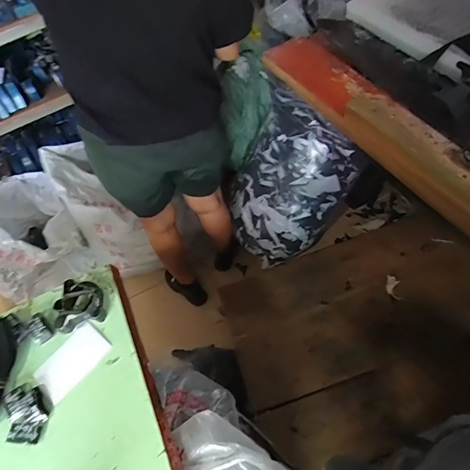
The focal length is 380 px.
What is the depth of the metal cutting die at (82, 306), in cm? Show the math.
Edges: (69, 279), (69, 333)
Real size ≈ 12.7 cm
Size in pixels = 333 - 279 = 54 px
Depth = focal length × real size / size in pixels = 380 × 12.7 / 54 = 89.4 cm
